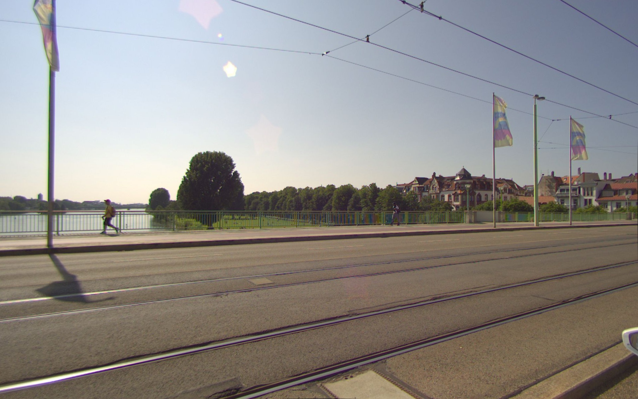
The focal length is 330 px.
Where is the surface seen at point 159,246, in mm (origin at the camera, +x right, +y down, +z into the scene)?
(-6204, 1617, 12487)

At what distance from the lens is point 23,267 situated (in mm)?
7901

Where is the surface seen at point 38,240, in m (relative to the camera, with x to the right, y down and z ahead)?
(-10.42, 1.36, 12.06)

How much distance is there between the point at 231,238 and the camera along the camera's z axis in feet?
46.7

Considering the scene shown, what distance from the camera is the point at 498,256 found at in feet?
30.1

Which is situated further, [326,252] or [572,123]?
[572,123]

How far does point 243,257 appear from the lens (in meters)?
9.20

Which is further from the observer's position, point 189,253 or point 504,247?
point 504,247

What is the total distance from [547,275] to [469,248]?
373 cm

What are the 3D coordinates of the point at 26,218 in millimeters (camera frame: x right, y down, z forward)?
(-13211, 708, 14654)

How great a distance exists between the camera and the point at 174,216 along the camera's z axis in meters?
17.9

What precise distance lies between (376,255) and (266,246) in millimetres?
4898

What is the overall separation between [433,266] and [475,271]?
0.94m

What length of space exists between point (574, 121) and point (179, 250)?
3586cm

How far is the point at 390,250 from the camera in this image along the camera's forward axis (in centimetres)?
1015

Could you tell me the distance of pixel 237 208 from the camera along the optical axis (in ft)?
64.7

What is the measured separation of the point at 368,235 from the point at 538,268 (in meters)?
10.5

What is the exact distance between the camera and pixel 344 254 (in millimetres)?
9131

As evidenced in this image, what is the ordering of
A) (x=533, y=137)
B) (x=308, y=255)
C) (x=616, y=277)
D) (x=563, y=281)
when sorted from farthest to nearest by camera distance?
1. (x=533, y=137)
2. (x=308, y=255)
3. (x=616, y=277)
4. (x=563, y=281)

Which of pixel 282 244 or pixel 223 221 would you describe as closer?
pixel 282 244

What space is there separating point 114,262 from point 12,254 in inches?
165

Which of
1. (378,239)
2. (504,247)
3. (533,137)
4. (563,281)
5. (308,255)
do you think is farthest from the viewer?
(533,137)

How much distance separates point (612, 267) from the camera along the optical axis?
7643 millimetres
